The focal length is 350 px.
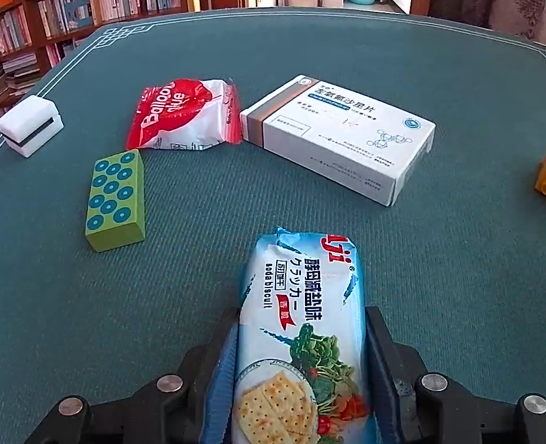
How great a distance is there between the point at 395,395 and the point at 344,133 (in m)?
0.143

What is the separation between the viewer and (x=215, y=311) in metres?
0.143

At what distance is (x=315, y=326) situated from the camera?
0.340 ft

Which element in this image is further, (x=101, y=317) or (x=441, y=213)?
(x=441, y=213)

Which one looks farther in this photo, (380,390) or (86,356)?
(86,356)

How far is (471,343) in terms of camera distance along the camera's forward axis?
123mm

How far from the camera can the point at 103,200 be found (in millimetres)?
168

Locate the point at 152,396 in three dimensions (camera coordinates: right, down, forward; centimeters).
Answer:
(-3.0, 4.1, 7.3)

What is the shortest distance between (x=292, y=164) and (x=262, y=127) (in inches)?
1.11

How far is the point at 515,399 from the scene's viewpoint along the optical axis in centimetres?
10.3

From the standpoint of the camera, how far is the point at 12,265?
0.163m

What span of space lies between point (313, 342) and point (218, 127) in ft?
0.464

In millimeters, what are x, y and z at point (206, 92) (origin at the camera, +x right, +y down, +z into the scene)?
(-44, -84, 213)

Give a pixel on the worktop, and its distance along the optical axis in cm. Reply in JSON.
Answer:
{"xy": [20, 310], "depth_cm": 14.4}

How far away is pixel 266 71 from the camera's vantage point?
0.280 m

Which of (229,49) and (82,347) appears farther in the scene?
(229,49)

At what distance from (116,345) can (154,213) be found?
75 mm

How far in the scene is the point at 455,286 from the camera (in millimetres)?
142

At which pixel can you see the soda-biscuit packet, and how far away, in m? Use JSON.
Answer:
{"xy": [304, 353], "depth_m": 0.098}
